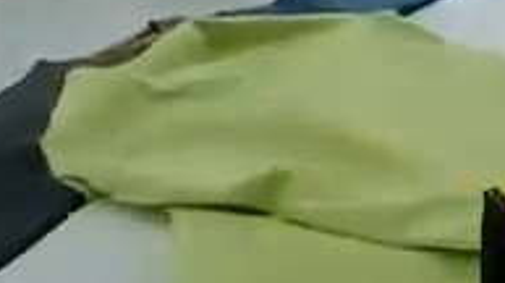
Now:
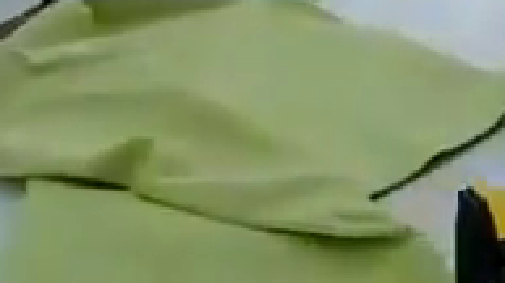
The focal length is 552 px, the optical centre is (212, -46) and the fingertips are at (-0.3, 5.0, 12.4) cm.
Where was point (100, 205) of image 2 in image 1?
[248, 231]
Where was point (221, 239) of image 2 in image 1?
[368, 259]
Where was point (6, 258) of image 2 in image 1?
out of view
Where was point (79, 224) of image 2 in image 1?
[230, 250]
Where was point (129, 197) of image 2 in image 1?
[274, 222]
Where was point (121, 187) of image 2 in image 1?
[265, 212]
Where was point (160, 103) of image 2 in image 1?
[288, 128]
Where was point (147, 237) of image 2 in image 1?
[299, 260]
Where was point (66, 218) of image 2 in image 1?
[216, 245]
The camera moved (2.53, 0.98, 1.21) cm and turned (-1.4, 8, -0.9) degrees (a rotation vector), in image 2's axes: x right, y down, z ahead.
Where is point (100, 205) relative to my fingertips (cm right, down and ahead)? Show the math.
In image 1: (248, 231)
Lens distortion: too large to triangulate
Depth by eye ≈ 17.8 cm
Right of the camera ≈ -4.0 cm
Down from the camera ≈ 8.9 cm
From the fingertips = (right, down, depth) - fingertips = (-4.0, 8.9, 17.8) - (-0.3, 5.0, 12.4) = (-3.7, 3.9, 5.4) cm
Between the fingers? no
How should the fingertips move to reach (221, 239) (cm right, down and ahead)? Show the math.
In image 1: (368, 259)
Lens distortion: too large to triangulate
Depth by eye ≈ 15.7 cm
Right of the camera ≈ 0.3 cm
Down from the camera ≈ 8.9 cm
From the fingertips = (right, down, depth) - fingertips = (0.3, 8.9, 15.7) - (-0.3, 5.0, 12.4) = (0.6, 3.9, 3.3) cm
Between the fingers? no
